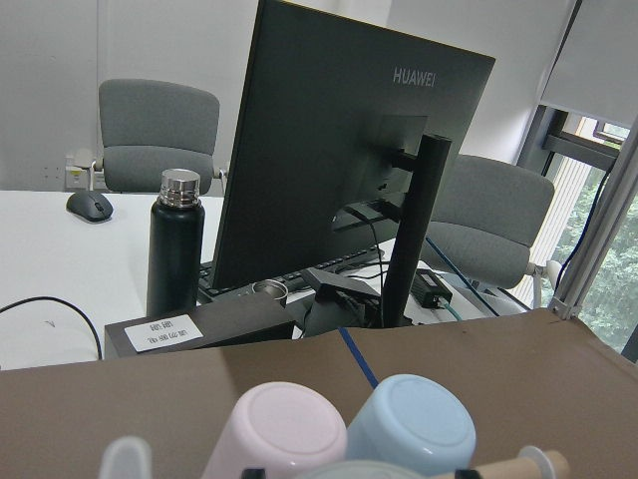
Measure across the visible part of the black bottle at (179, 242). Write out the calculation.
Real span ≈ 6.7 cm
Opposite edges: (149, 241), (201, 244)
Span in the image = √((201 - 149)² + (244 - 241)²) = 52 px
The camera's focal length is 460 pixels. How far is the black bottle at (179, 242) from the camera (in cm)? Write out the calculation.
Distance = focal length × real span / span in the image = 460 × 6.7 / 52 = 59.3 cm
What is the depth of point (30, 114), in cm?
196.2
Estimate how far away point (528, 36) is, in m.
1.996
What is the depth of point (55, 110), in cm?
199.5
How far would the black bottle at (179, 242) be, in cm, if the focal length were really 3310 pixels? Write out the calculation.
Distance = focal length × real span / span in the image = 3310 × 6.7 / 52 = 426.5 cm
